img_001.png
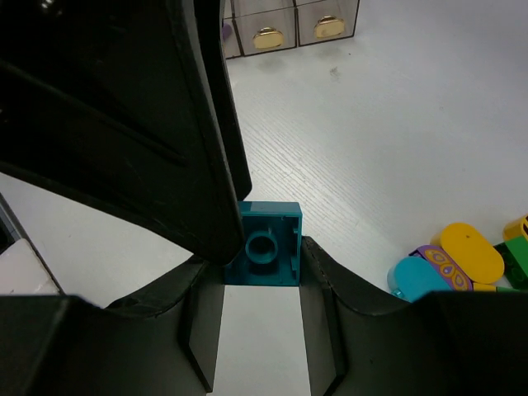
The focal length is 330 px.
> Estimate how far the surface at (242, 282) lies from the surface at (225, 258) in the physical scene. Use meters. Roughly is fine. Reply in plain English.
Roughly 0.03 meters.
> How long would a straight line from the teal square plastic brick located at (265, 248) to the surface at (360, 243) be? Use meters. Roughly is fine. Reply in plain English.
Just about 0.24 meters.
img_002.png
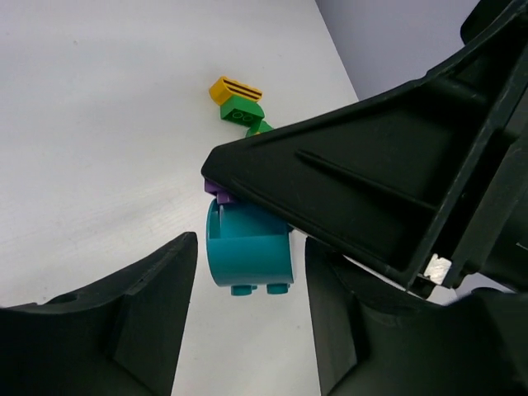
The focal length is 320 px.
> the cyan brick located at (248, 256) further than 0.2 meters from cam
No.
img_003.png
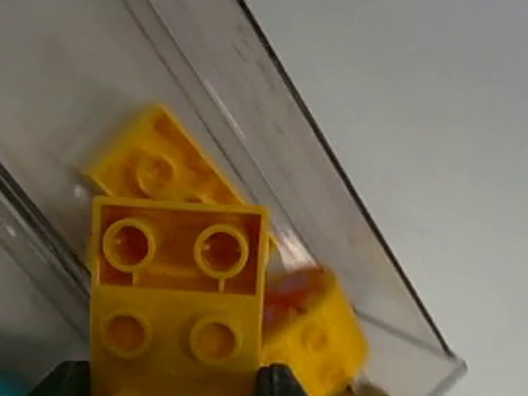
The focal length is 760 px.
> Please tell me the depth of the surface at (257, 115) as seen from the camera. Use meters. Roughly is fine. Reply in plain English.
0.28 meters from the camera.
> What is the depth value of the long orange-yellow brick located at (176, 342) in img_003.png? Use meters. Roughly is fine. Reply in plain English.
It's 0.13 meters away.
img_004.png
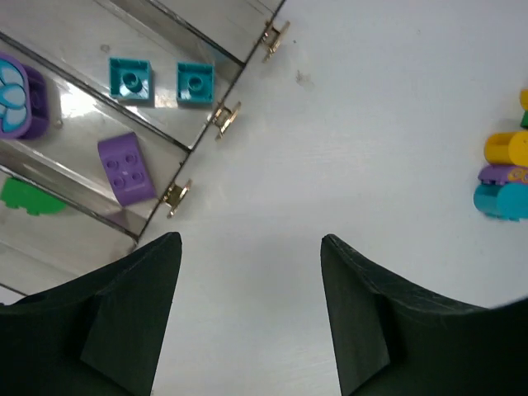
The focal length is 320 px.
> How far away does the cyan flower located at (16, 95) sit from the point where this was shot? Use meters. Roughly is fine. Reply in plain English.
Its depth is about 0.24 meters.
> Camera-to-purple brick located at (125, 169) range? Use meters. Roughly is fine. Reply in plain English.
Estimated at 0.27 meters.
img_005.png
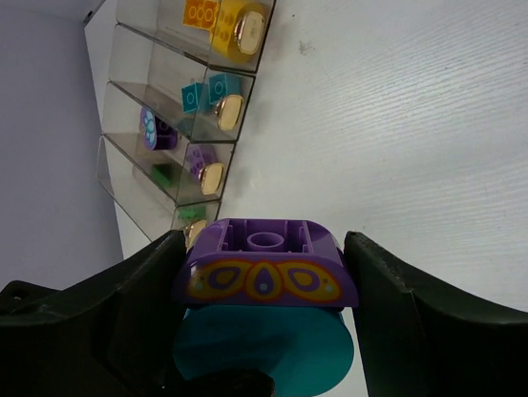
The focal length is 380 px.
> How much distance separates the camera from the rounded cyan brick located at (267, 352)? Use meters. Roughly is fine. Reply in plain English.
Depth: 0.12 meters.
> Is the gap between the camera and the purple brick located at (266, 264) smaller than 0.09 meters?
No.
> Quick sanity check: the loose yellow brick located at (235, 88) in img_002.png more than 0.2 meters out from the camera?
Yes.
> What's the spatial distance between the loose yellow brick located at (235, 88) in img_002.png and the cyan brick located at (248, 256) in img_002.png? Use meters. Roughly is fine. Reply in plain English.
About 0.32 meters, straight-line.
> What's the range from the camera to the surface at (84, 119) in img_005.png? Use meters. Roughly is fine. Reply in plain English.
About 0.71 meters from the camera.
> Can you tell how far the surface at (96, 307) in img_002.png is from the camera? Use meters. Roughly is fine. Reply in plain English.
About 0.07 meters.
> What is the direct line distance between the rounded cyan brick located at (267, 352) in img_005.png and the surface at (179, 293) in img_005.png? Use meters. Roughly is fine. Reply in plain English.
Just about 0.03 meters.
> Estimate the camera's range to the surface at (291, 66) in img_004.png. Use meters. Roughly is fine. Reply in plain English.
Around 0.31 meters.
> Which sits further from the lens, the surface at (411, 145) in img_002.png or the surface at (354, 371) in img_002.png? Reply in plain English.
The surface at (411, 145) in img_002.png is the more distant one.
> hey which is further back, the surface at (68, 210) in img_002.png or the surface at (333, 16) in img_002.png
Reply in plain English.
I'd go with the surface at (333, 16) in img_002.png.
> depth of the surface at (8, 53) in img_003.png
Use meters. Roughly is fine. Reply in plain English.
Close to 0.23 meters.
